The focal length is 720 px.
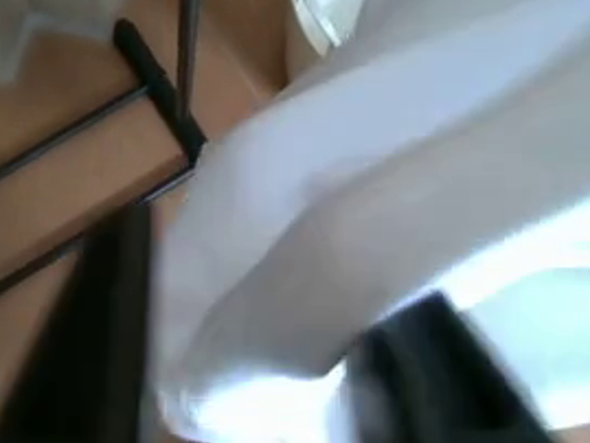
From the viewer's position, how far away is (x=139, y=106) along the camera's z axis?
4.022 feet

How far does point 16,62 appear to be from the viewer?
119.1 cm

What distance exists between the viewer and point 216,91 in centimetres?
126.3

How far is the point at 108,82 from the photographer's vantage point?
48.37 inches

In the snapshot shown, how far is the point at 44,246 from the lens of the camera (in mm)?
1150

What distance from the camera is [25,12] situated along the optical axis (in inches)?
45.10

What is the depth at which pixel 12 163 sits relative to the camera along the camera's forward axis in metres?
1.16

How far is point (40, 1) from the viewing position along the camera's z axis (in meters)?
1.14
